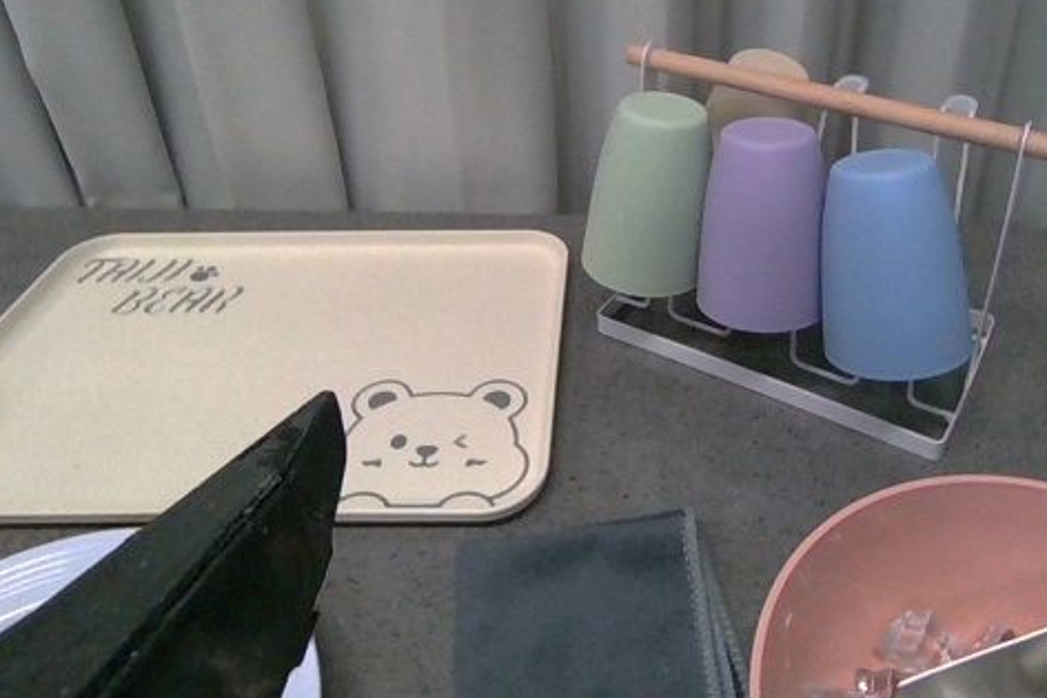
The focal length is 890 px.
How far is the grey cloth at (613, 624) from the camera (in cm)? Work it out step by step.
Physical size ≈ 12.2 cm
Edge pixels: (458, 624), (728, 624)
Size in the image = 728 − 458 = 270 px
Depth = focal length × physical size ÷ size in the image = 890 × 12.2 ÷ 270 = 40.2 cm
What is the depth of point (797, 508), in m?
0.461
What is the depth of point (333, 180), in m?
0.728
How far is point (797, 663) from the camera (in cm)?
32.4
